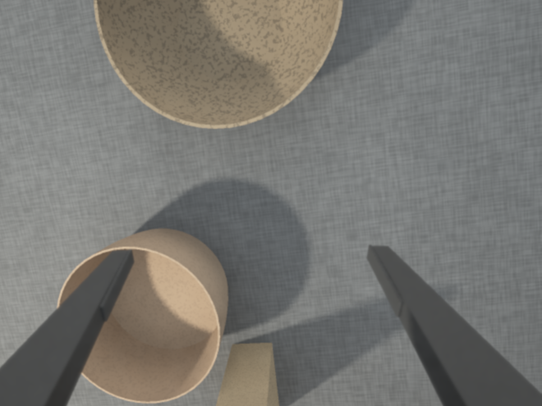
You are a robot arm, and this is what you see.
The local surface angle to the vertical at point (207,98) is 44°.
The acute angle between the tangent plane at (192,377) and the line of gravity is 1°.
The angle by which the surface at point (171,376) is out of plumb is 3°.
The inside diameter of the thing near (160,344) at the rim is 15.2 cm.
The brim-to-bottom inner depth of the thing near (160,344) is 7.5 cm.
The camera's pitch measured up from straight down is 12°.
